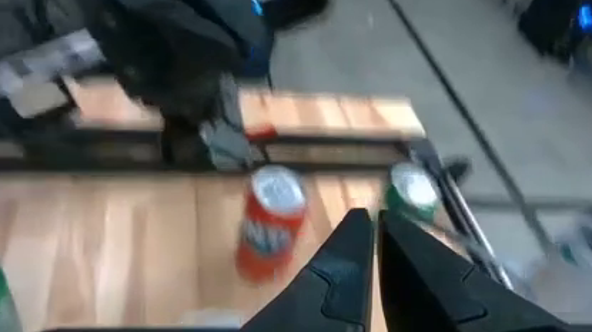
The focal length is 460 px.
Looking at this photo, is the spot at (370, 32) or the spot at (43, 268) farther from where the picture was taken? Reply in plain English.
That's the spot at (370, 32).
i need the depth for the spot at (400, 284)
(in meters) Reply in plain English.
Close to 0.08 m.
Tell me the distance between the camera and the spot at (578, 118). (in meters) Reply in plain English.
Looks like 2.69 m.
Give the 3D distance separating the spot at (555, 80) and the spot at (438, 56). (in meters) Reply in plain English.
About 0.88 m.
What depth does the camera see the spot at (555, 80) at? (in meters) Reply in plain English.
Around 3.01 m.
